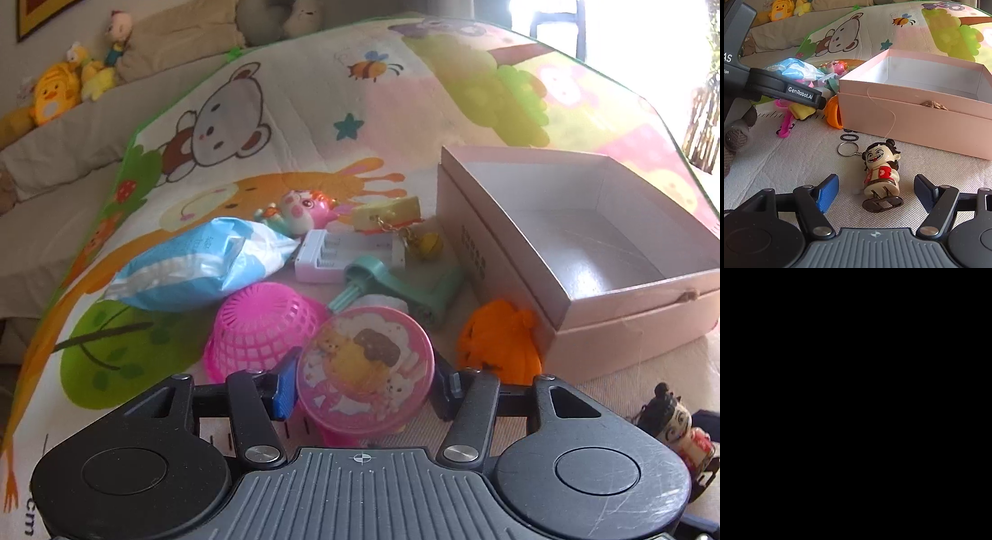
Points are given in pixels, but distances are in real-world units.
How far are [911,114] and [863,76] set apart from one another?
0.349ft

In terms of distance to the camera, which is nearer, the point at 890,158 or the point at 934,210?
the point at 934,210

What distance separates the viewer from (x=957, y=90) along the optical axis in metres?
0.313

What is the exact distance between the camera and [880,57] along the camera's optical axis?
0.298 m

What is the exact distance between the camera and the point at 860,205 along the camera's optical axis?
14.7cm

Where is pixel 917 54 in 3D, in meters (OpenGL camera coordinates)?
(0.113, 0.156, -0.314)

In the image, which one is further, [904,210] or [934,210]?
[904,210]

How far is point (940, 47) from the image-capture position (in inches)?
16.83

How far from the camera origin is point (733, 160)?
0.200 meters

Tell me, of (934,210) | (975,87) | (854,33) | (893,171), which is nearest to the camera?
(934,210)

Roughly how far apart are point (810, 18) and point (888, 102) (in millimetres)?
1350

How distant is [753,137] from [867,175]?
7.74 inches

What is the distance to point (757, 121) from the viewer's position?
0.903 ft

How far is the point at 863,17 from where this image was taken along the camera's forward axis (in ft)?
2.066

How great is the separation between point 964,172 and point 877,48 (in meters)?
0.515

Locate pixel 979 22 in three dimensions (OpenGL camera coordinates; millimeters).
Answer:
(354, 341, -374)

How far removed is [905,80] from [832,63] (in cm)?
16.3

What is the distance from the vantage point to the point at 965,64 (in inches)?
10.94

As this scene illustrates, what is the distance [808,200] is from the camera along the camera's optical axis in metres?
0.079

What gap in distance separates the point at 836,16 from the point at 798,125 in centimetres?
117.5

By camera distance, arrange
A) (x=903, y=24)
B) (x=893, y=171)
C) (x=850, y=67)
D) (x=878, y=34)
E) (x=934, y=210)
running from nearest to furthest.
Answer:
(x=934, y=210)
(x=893, y=171)
(x=850, y=67)
(x=903, y=24)
(x=878, y=34)

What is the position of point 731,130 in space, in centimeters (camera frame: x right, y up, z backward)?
(-12.7, 0.3, -14.9)
